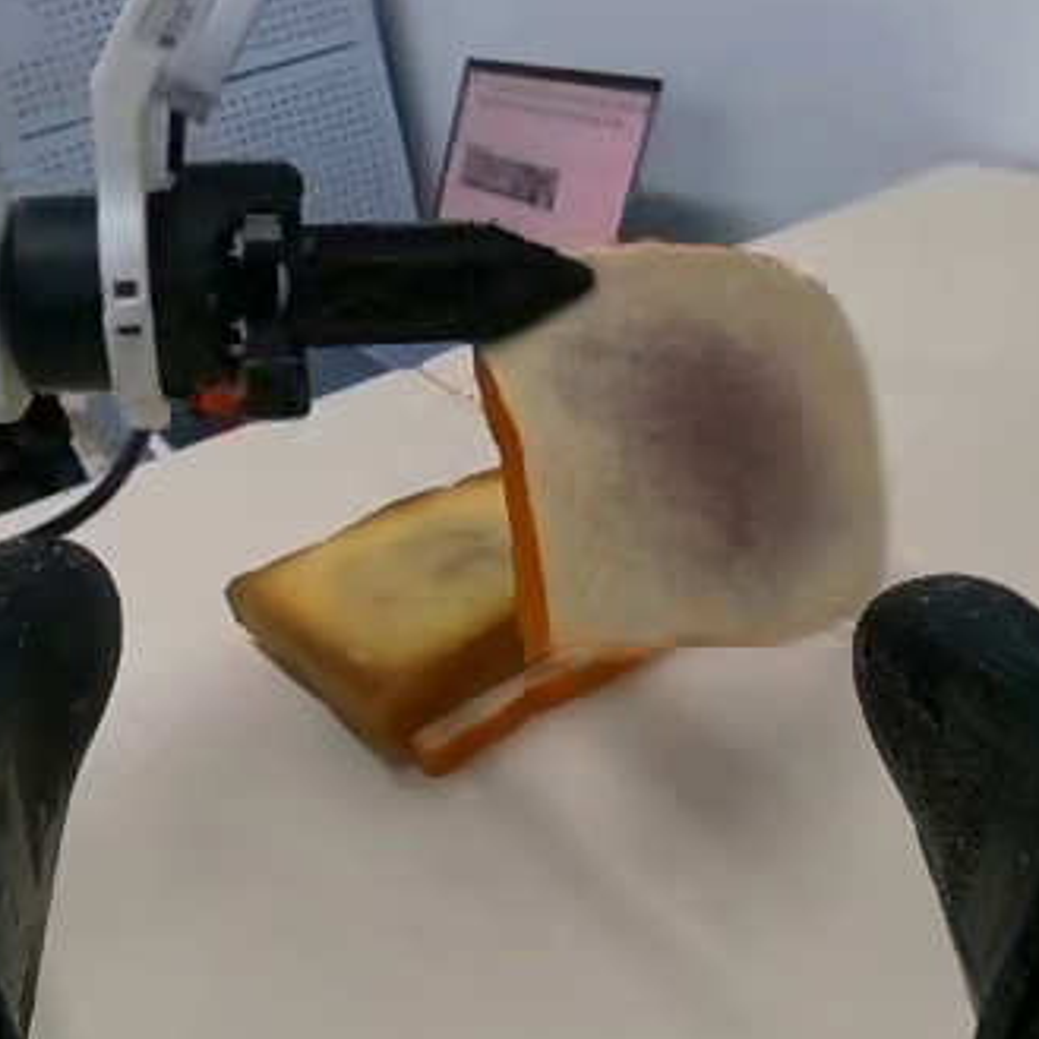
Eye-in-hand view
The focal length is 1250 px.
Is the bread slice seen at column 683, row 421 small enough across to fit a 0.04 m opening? no
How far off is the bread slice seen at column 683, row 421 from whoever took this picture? The camera is 33.1 cm from the bread slice seen at column 683, row 421.
